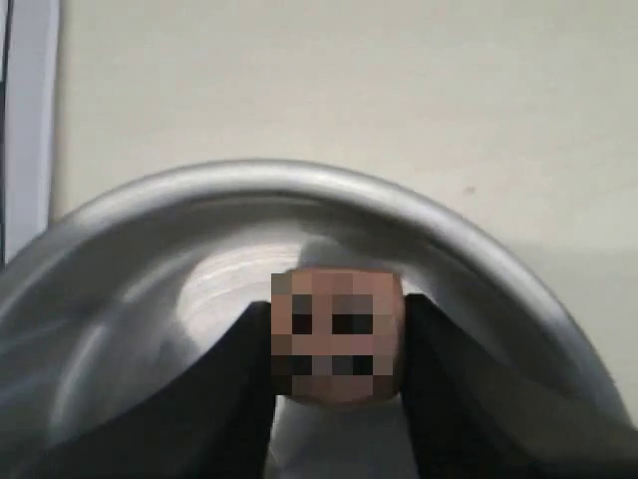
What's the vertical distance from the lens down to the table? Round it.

It's 16 cm up.

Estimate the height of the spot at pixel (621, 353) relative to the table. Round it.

Its height is 0 cm.

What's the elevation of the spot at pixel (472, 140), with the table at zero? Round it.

It's 0 cm up.

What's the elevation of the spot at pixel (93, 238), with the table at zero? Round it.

It's 4 cm up.

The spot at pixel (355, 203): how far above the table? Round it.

It's 4 cm up.

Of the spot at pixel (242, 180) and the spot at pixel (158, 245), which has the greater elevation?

The spot at pixel (242, 180) is higher.

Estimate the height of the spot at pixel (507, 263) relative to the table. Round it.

Its height is 4 cm.

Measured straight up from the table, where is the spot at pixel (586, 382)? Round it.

It's 4 cm up.

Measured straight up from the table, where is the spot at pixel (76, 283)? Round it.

Its height is 3 cm.

